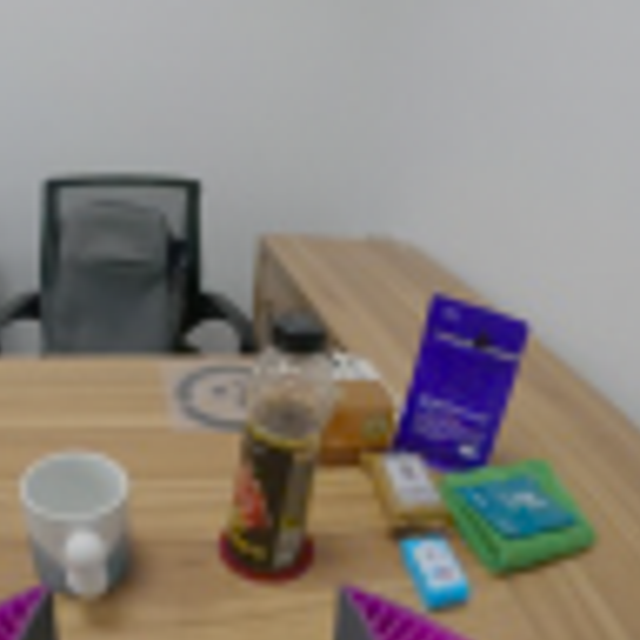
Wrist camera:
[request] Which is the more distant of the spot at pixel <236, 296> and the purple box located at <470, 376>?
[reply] It's the spot at pixel <236, 296>.
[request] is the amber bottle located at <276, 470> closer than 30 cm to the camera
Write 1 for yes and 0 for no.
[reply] 0
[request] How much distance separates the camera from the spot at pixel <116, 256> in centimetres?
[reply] Approximately 133 cm.
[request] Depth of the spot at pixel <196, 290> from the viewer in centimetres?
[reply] Maybe 150 cm.
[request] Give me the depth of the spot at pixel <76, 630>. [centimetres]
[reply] Roughly 38 cm from the viewpoint.
